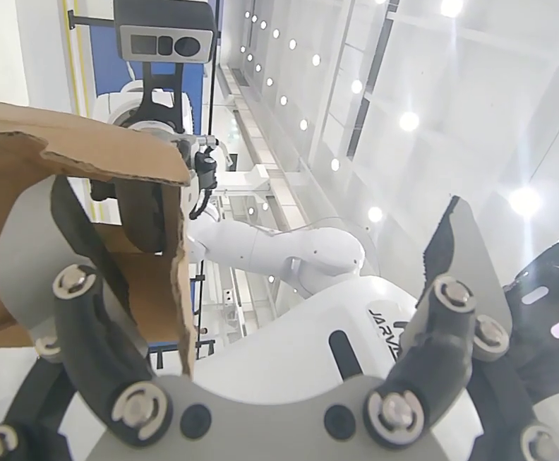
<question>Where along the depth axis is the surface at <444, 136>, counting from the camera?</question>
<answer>About 188.5 inches from the camera.</answer>
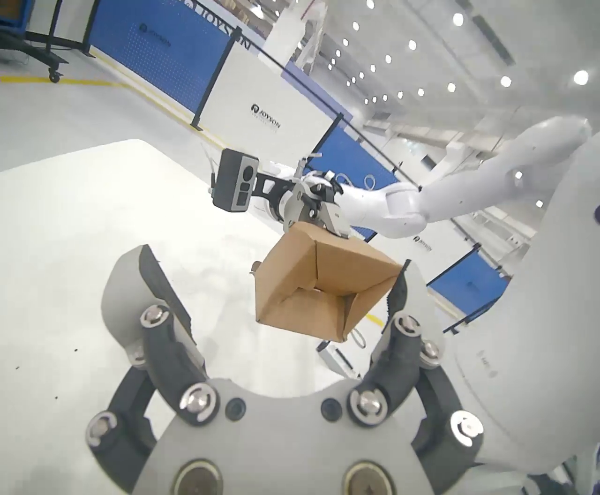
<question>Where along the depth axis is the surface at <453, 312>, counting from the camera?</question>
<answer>About 141.9 inches from the camera.</answer>
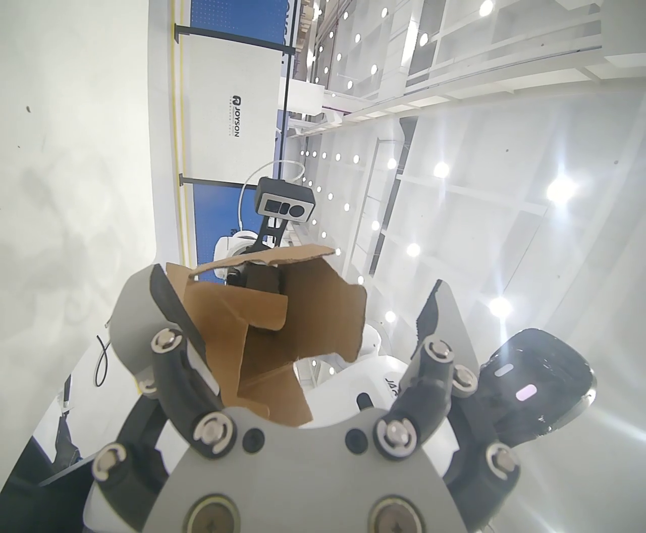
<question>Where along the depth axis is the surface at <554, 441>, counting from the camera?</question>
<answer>About 113.9 inches from the camera.</answer>
